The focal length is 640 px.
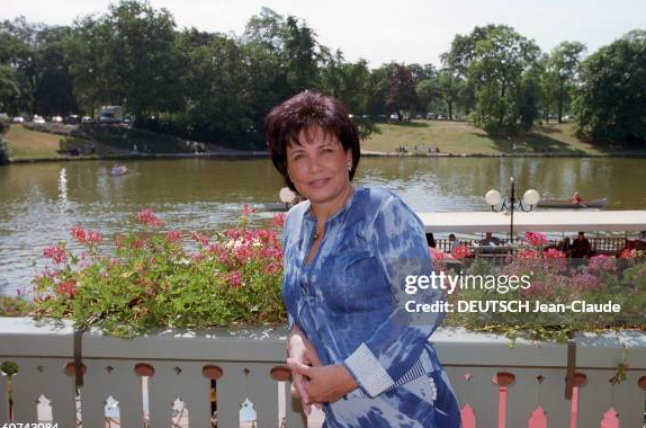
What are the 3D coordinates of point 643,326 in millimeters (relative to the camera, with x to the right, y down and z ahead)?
(1250, 437, 2501)

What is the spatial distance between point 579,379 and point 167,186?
36455 mm

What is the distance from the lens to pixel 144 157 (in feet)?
179

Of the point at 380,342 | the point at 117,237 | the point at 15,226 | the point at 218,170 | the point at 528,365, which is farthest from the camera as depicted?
the point at 218,170

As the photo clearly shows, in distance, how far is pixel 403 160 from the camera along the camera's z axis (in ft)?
178

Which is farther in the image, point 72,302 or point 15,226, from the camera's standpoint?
point 15,226

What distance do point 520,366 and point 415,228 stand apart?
990mm

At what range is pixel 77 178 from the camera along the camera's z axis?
4076 cm

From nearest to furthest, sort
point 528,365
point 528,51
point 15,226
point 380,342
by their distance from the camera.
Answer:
point 380,342, point 528,365, point 15,226, point 528,51

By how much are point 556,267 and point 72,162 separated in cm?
5148

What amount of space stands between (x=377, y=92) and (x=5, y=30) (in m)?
43.4

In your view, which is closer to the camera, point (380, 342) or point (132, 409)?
point (380, 342)

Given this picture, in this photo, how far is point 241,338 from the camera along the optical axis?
2.44 meters

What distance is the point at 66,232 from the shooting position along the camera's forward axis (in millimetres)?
24492

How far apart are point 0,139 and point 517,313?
51.9m

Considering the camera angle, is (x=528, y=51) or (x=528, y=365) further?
(x=528, y=51)

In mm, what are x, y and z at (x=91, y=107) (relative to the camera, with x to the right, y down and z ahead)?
(-22504, -10349, 62986)

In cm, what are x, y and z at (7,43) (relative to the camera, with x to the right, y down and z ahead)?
(-3183, -1720, 6538)

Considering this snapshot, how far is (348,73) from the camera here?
197 ft

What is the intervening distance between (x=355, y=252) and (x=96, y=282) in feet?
4.94

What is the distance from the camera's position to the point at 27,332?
2485 mm

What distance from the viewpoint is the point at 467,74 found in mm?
68756

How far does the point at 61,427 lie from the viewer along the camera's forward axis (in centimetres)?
258
